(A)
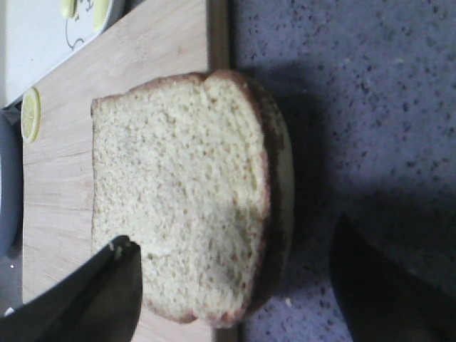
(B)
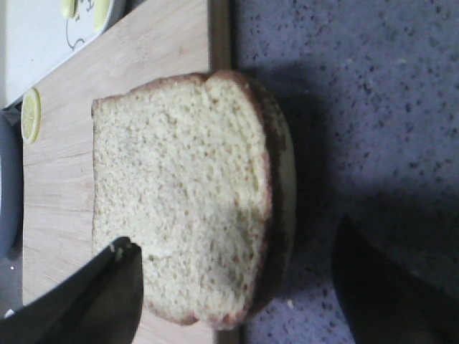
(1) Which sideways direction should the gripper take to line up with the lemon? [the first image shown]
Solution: left
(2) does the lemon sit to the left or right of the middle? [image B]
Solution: left
